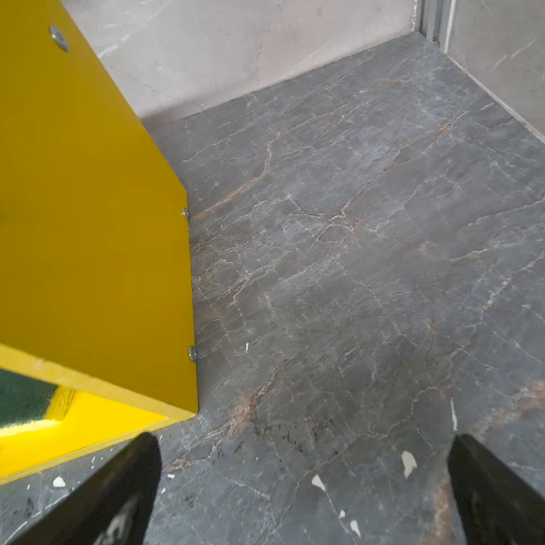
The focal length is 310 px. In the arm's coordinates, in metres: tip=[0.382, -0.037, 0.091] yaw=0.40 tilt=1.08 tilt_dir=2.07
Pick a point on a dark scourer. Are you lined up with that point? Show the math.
Dark scourer: pixel (2, 401)
Going straight down, the gripper lands at: (333, 466)
Offset right in the image ≈ -0.196 m
Offset up in the image ≈ 0.035 m
Image right, in the arm's axes = (cos(yaw), sin(yaw)) = (cos(0.40), sin(0.40)) = (0.921, 0.389)
Image up, in the arm's axes = (-sin(yaw), cos(yaw)) = (-0.389, 0.921)
Move = offset right * image right + offset up * image up = -0.196 * (0.921, 0.389) + 0.035 * (-0.389, 0.921) = (-0.194, -0.044) m
Target = tip + move = (0.382, -0.037) + (-0.194, -0.044) = (0.188, -0.081) m
Distance to move = sqrt((-0.194)^2 + (-0.044)^2) = 0.199 m
Lined up (within 0.02 m)? 0.199 >= 0.02, so no
